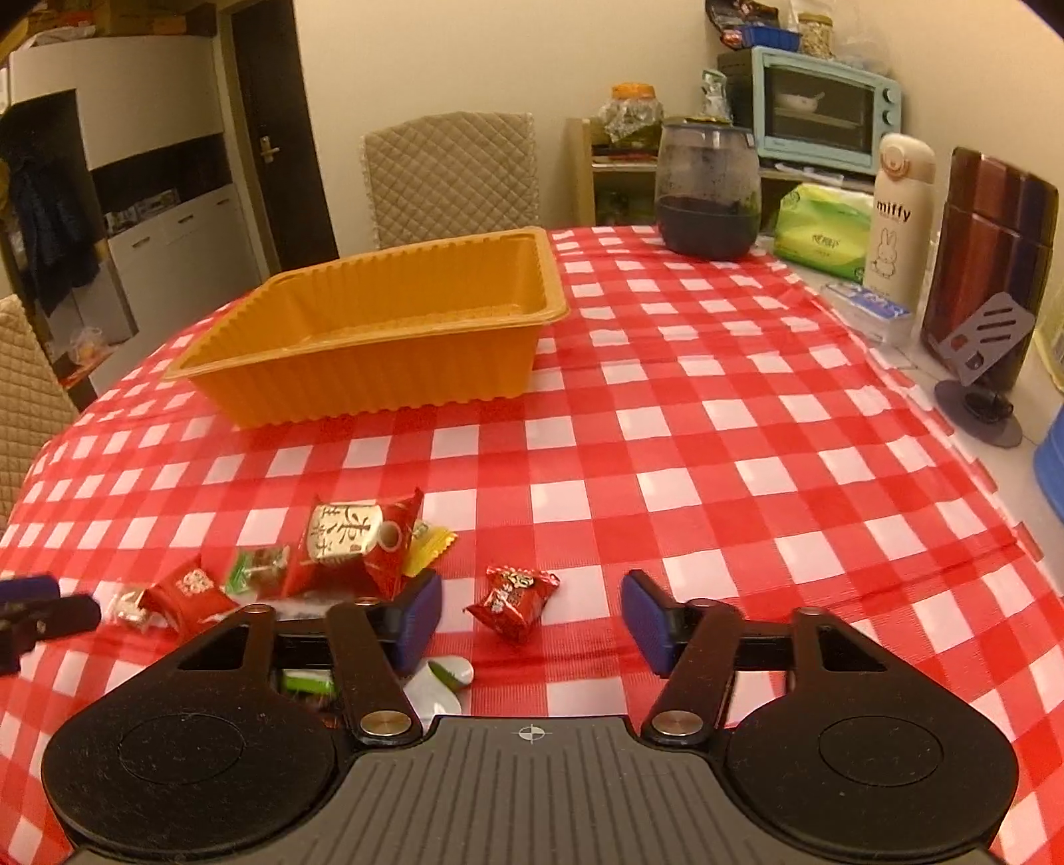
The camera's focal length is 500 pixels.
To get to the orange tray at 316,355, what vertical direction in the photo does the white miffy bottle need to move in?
down

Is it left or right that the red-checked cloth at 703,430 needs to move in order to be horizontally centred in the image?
left

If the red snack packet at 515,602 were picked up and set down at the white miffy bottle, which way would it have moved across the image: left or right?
right

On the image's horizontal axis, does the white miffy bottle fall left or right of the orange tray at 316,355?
right

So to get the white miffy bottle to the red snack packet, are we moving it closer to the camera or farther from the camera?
closer

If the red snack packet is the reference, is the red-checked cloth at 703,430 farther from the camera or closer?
farther

